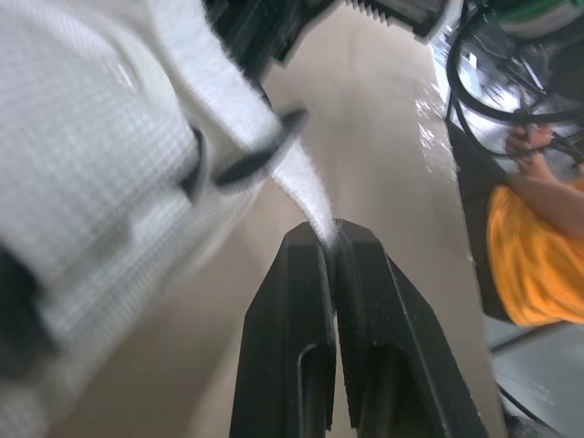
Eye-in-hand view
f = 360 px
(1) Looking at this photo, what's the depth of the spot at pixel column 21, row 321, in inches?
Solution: About 2.6 inches
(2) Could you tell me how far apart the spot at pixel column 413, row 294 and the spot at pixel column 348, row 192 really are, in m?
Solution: About 0.100 metres
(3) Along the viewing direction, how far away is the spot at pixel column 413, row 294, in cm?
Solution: About 6.8 centimetres
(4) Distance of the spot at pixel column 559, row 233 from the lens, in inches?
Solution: About 33.9 inches
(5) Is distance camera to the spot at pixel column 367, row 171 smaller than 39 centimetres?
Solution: Yes
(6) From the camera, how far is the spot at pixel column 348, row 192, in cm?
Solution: About 16.5 centimetres
